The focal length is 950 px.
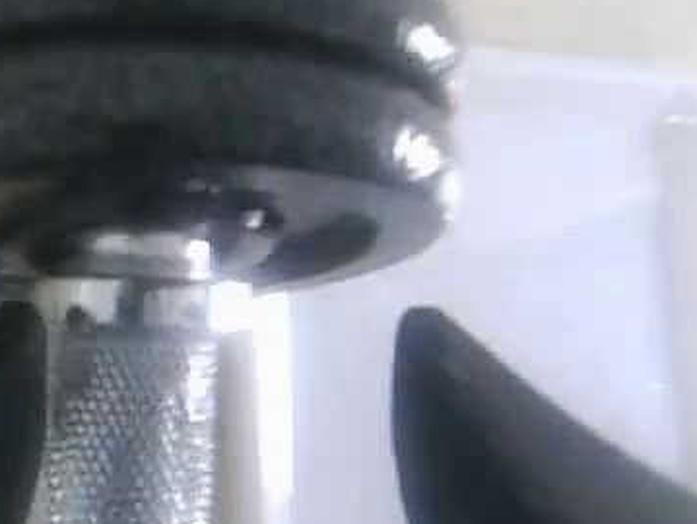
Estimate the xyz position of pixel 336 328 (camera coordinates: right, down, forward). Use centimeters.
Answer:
(-0.3, 1.5, 22.6)

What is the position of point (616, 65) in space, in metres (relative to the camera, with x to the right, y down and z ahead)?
(0.081, -0.060, 0.297)

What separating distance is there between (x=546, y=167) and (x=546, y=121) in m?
0.014

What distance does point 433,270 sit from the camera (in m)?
0.246

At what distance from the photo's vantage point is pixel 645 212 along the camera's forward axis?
301 millimetres

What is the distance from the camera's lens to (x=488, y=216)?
10.16 inches

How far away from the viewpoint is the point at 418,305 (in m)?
0.242

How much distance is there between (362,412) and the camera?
0.752ft

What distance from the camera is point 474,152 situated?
25.7cm

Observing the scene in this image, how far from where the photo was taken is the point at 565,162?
0.917ft

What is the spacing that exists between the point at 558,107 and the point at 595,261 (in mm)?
45

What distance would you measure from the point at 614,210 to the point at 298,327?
4.65 inches

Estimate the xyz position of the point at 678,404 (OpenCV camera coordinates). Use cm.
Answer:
(9.7, 4.1, 30.3)

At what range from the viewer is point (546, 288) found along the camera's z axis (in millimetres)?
270

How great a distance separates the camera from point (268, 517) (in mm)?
211
